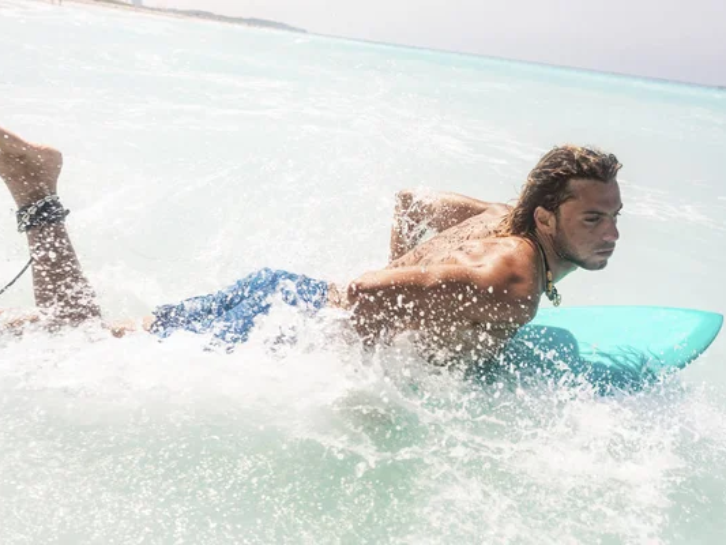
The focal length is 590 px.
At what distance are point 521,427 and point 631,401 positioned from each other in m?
0.76

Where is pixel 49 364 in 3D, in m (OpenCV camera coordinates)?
(-1.34, 0.39, 2.53)

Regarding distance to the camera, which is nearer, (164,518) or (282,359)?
(164,518)

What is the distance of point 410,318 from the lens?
246cm

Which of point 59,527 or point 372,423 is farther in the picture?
point 372,423

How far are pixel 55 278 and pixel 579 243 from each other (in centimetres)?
244

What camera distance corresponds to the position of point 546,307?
13.6 ft

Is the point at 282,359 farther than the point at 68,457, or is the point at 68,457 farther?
the point at 282,359

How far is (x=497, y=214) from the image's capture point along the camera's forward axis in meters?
3.11

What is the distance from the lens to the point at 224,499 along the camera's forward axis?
78.2 inches

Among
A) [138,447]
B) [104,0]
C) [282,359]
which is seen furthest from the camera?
[104,0]

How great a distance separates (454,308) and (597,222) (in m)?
0.76

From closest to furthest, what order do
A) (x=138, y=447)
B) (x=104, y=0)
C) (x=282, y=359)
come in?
(x=138, y=447), (x=282, y=359), (x=104, y=0)

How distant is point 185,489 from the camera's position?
1.99 meters

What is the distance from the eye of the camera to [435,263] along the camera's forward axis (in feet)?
8.15

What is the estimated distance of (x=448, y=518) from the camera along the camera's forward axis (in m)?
2.04

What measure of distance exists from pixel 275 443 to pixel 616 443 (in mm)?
1523

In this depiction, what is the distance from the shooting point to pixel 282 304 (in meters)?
2.86

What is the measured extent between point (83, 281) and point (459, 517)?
208 cm

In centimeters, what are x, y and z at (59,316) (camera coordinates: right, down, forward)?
(-145, 21, 281)

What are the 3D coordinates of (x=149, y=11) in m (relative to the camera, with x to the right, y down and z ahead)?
(-26.99, -32.93, 74.42)

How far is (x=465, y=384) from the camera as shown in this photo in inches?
112

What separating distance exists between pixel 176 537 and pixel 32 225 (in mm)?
1765
